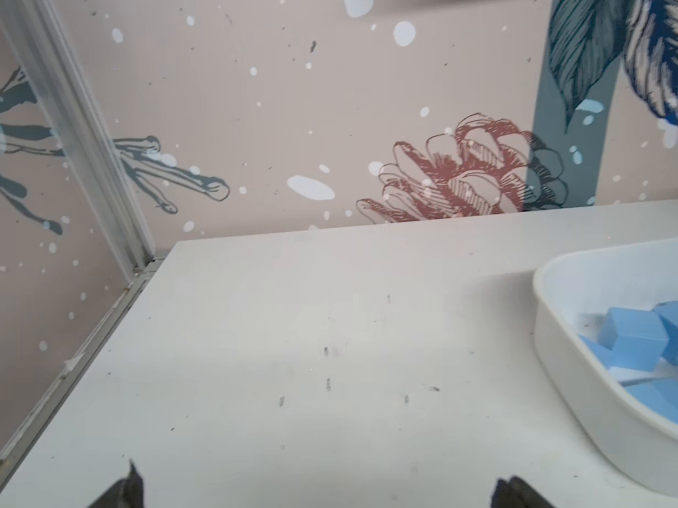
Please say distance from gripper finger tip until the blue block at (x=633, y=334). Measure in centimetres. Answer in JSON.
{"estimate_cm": 28}
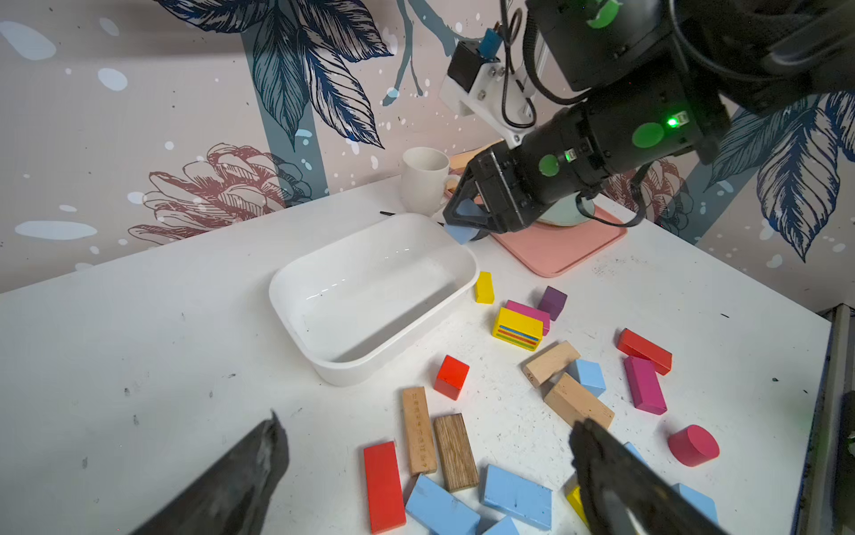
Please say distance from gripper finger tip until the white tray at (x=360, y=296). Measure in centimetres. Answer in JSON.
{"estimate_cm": 34}
